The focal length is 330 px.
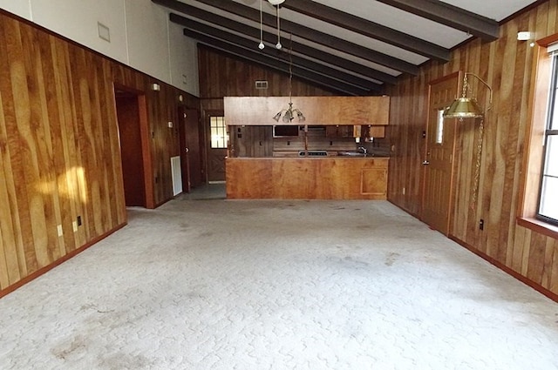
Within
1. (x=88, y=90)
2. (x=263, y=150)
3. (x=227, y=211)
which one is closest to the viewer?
(x=88, y=90)

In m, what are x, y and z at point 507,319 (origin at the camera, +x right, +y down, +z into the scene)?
(1.67, 0.99, 2.42)

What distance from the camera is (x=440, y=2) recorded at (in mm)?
3311

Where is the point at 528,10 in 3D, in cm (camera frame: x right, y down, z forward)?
(221, -154, 292)

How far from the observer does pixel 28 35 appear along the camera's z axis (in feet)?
10.3

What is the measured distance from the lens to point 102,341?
7.21 ft

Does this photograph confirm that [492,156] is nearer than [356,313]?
No

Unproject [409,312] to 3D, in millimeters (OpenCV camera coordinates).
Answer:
(997, 980, 2531)

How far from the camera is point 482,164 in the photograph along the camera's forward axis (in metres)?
3.65

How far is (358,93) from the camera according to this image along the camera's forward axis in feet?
27.2

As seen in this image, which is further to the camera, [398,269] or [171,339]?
[398,269]

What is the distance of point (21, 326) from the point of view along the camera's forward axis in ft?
7.84

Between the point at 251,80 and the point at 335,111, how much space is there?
3375 millimetres

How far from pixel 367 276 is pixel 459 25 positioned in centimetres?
269

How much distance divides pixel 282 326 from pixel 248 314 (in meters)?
0.30

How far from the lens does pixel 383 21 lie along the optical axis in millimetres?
4219

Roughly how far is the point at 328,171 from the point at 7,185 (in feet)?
17.4

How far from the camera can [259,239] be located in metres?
4.34

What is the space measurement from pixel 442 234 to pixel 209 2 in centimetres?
490

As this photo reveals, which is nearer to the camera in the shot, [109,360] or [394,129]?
[109,360]

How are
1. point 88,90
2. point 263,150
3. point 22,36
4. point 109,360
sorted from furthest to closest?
point 263,150, point 88,90, point 22,36, point 109,360

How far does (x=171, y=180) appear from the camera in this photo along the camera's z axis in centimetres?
702

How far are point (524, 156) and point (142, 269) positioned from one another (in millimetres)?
3814
